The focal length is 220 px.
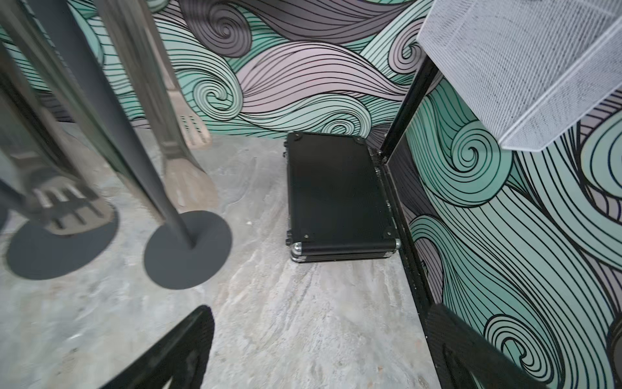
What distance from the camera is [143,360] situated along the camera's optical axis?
0.216 ft

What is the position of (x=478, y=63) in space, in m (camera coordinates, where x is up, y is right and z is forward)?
(0.158, 0.212, 0.286)

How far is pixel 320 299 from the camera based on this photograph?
1.299 feet

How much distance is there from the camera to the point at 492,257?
0.341 metres

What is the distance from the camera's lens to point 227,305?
0.361 meters

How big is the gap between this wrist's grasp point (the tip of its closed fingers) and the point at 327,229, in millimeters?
321

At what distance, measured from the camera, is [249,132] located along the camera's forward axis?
2.038 ft

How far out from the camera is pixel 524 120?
237 mm

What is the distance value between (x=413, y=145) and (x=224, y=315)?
0.522m

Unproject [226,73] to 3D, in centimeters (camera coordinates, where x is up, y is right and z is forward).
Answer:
(26.0, -21.0, 51.0)

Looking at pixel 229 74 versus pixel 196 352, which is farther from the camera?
pixel 229 74

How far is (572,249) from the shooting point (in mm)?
252

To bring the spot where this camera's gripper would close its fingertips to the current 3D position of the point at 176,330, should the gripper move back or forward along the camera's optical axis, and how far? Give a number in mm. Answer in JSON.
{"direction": "back", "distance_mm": 17}

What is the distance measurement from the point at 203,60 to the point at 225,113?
4.83 inches

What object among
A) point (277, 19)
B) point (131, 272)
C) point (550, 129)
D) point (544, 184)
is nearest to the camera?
point (550, 129)

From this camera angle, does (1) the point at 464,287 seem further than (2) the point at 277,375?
Yes

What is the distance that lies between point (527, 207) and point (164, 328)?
0.544 m

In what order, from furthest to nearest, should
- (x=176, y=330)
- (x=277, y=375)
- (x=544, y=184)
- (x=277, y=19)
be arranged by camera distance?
(x=277, y=19)
(x=277, y=375)
(x=544, y=184)
(x=176, y=330)

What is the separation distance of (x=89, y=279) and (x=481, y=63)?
639 millimetres

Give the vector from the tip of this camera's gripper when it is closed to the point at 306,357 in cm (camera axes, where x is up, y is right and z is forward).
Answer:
(-19.0, -1.7, 24.7)

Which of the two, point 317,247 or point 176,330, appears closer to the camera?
point 176,330

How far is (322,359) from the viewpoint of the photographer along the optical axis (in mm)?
345

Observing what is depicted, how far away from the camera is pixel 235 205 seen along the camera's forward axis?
0.472 m

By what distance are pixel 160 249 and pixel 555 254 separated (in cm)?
58.5

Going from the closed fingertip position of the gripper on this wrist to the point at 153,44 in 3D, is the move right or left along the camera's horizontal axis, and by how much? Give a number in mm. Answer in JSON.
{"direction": "left", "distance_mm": 120}

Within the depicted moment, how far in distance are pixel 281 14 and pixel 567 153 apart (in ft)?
1.644

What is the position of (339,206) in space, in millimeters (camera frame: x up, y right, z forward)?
(-28, 47, 453)
